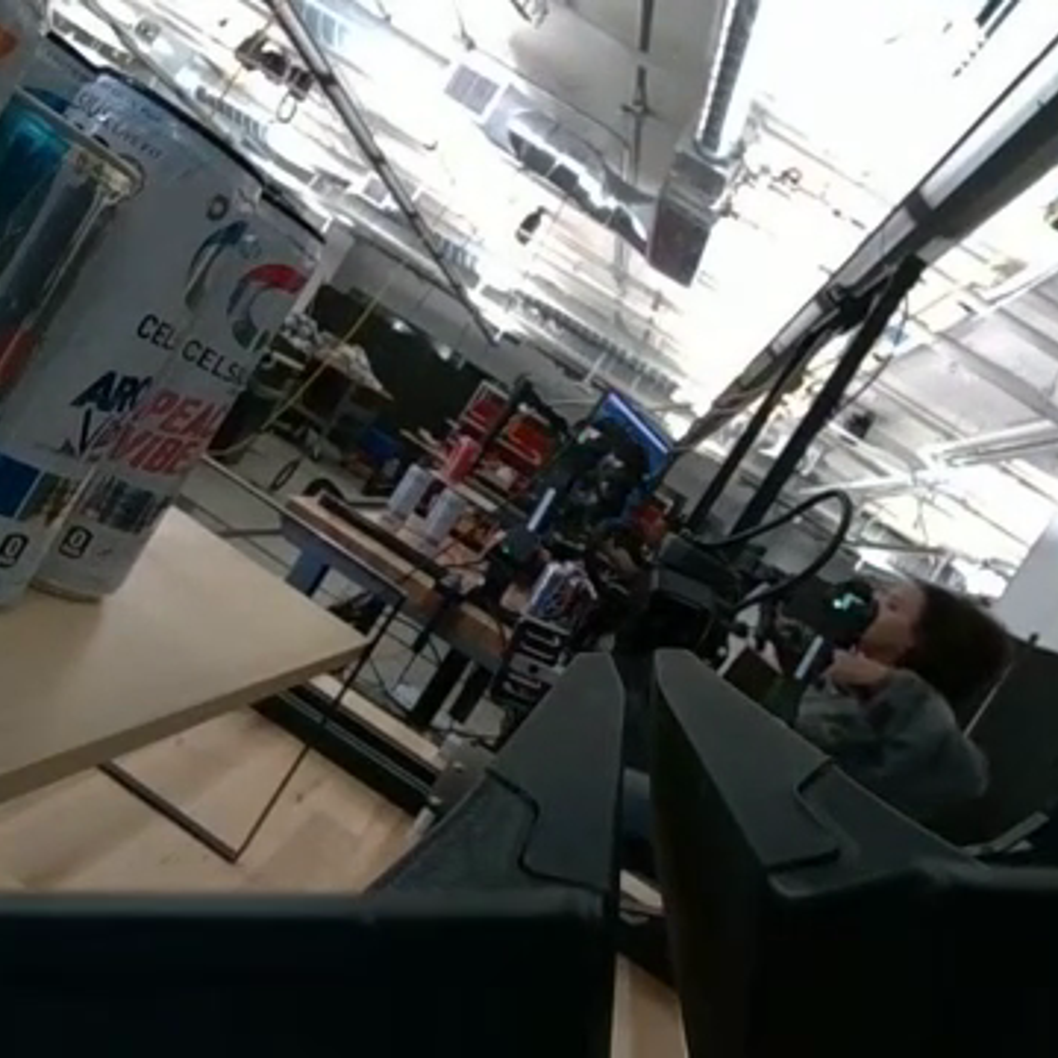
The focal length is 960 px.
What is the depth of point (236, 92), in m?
5.104
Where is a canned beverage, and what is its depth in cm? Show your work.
Pixel: (124, 327)
Edges: (7, 605), (178, 120)
Apparent span = √((178 − 7)² + (605 − 120)²) = 514 px
Real span ≈ 15.4 cm
Distance from the camera = focal length × real span ÷ apparent span = 960 × 15.4 ÷ 514 = 28.8 cm
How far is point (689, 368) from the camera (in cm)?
524.1
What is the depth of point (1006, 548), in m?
5.068
